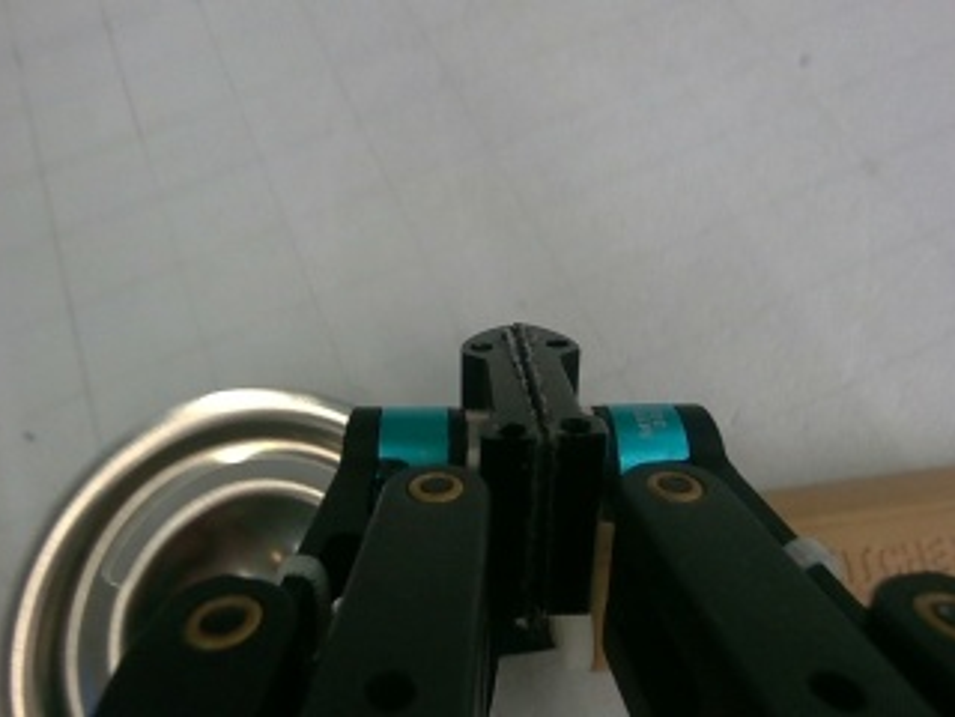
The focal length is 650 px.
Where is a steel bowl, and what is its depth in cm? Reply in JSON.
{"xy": [189, 509], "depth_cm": 9.6}
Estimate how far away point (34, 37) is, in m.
0.167
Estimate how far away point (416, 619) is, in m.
0.050
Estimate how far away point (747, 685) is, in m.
0.046
